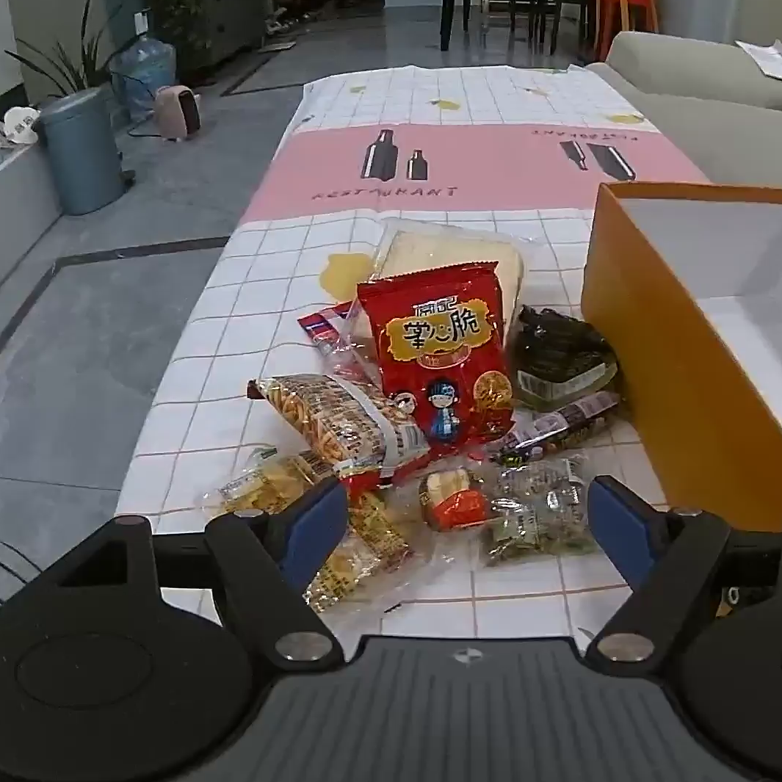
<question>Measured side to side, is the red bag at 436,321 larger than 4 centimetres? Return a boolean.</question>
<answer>true</answer>
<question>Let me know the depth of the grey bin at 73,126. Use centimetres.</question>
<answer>around 132 centimetres</answer>
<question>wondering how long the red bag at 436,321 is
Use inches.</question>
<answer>around 4 inches</answer>
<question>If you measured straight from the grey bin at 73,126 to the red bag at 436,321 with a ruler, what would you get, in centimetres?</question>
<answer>around 176 centimetres</answer>
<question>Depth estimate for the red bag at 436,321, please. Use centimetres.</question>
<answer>around 33 centimetres</answer>
